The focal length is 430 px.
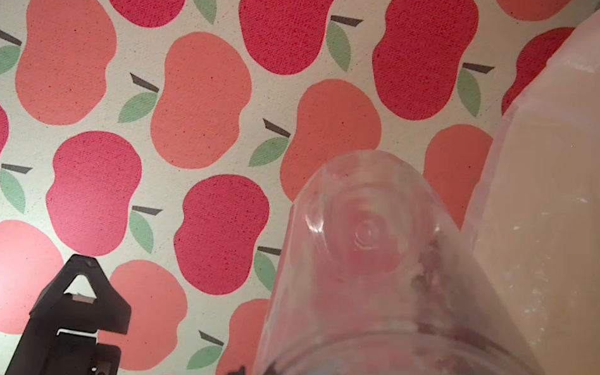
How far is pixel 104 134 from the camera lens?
0.595 meters

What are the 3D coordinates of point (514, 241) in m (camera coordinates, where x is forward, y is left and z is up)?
(0.219, -0.100, -0.023)

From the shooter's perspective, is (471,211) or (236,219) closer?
(471,211)

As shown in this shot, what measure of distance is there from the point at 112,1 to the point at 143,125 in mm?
166

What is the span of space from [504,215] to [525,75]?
492 millimetres

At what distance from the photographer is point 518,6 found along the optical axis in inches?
23.98

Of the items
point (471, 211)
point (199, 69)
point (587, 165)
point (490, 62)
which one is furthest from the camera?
point (490, 62)

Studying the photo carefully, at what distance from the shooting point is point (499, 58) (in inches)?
24.63

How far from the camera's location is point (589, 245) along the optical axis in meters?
0.207

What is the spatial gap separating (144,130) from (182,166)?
0.075 meters

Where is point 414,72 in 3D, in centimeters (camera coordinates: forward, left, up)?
(61.8, -15.8, 15.4)

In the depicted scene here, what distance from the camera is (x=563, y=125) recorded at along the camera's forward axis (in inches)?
7.97

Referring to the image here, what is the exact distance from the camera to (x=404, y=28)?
0.600 metres

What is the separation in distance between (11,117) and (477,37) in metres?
0.678

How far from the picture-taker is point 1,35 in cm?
54.4

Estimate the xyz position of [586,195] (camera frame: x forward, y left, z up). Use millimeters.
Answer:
(203, -123, -2)

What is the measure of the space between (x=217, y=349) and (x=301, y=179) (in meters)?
0.300

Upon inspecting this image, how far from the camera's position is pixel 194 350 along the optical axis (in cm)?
70.3

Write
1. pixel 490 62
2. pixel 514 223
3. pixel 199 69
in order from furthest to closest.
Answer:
1. pixel 490 62
2. pixel 199 69
3. pixel 514 223

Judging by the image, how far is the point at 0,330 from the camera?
0.663 metres

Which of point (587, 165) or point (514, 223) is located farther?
point (514, 223)

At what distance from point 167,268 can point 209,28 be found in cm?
34.8
